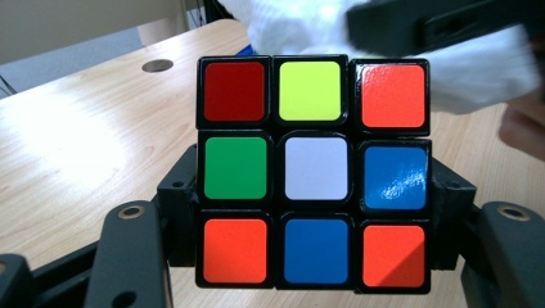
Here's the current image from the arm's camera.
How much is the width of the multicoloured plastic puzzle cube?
That'd be about 0.061 m.
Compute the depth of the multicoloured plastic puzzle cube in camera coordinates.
I'd say 0.074 m.
